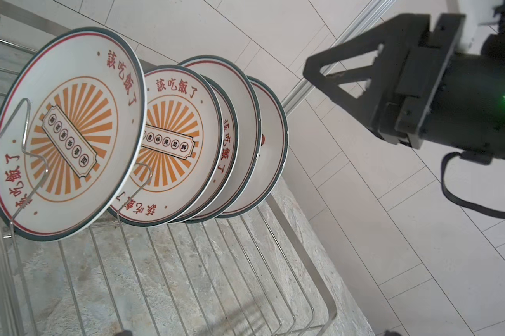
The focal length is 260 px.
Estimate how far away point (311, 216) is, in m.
0.803
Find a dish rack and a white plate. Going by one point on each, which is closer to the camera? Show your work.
Dish rack: at (216, 290), depth ~ 37.1 cm
White plate: at (79, 81), depth ~ 24.6 cm
Compare the depths: 24.6 < 37.1
Closer to the camera: white plate
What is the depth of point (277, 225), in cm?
58.8
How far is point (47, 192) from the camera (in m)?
0.236
